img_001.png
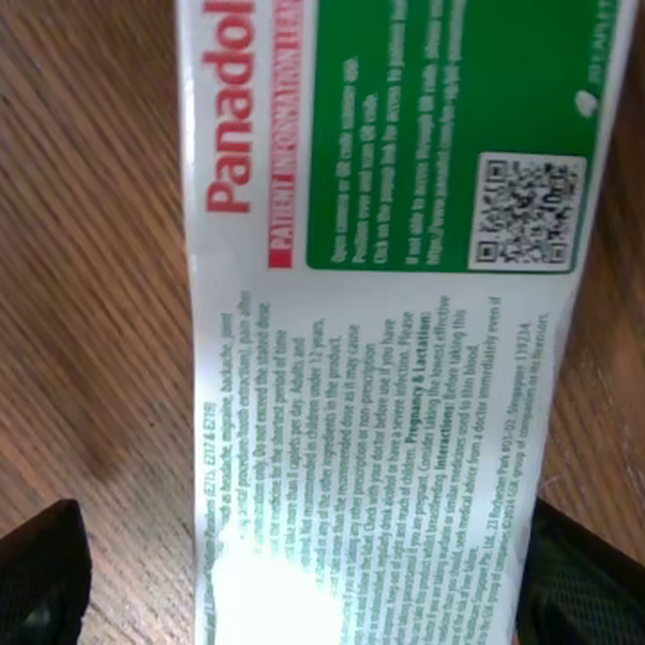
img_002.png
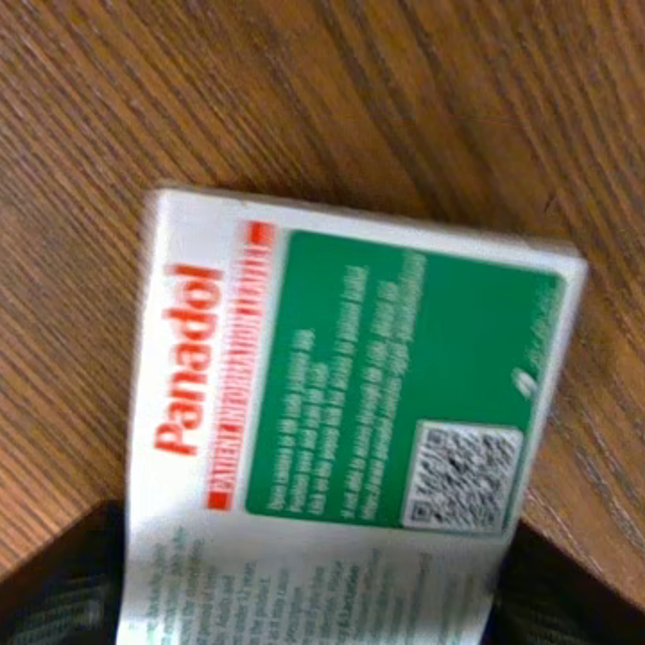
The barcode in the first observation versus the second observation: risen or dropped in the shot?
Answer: risen
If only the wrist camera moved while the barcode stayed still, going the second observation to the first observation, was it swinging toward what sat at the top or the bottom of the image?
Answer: the bottom
